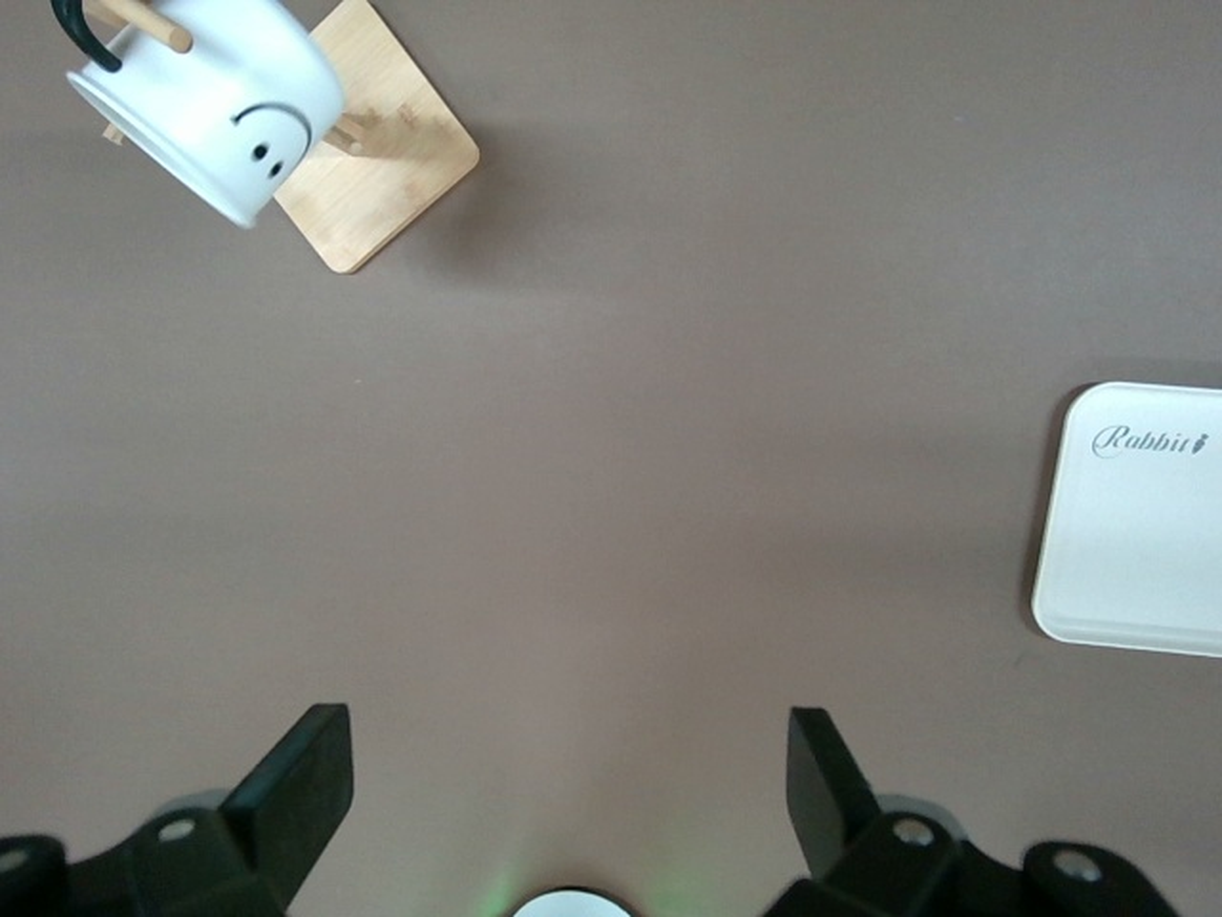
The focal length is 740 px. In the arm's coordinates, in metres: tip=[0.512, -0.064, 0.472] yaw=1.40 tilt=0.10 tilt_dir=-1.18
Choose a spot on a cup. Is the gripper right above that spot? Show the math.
Cup: at (235, 109)
Spot straight below the gripper: (653, 460)
Error right in the image ≈ -0.179 m
Error up in the image ≈ 0.202 m
Image right, in the arm's axes = (cos(yaw), sin(yaw)) = (cos(1.40), sin(1.40)) = (0.170, 0.985)
Image up, in the arm's axes = (-sin(yaw), cos(yaw)) = (-0.985, 0.170)
Move = error right × image right + error up × image up = -0.179 × (0.170, 0.985) + 0.202 × (-0.985, 0.170) = (-0.229, -0.142) m
Goal = tip + move = (0.512, -0.064) + (-0.229, -0.142) = (0.283, -0.206) m
Distance to move = √((-0.229)² + (-0.142)²) = 0.269 m
Lined up (within 0.02 m)? 0.269 ≥ 0.02, so no
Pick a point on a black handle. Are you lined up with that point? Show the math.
Black handle: at (90, 46)
Spot straight below the gripper: (653, 460)
Error right in the image ≈ -0.227 m
Error up in the image ≈ 0.222 m
Image right, in the arm's axes = (cos(yaw), sin(yaw)) = (cos(1.40), sin(1.40)) = (0.170, 0.985)
Image up, in the arm's axes = (-sin(yaw), cos(yaw)) = (-0.985, 0.170)
Move = error right × image right + error up × image up = -0.227 × (0.170, 0.985) + 0.222 × (-0.985, 0.170) = (-0.257, -0.186) m
Goal = tip + move = (0.512, -0.064) + (-0.257, -0.186) = (0.255, -0.250) m
Distance to move = √((-0.257)² + (-0.186)²) = 0.317 m
Lined up (within 0.02 m)? 0.317 ≥ 0.02, so no
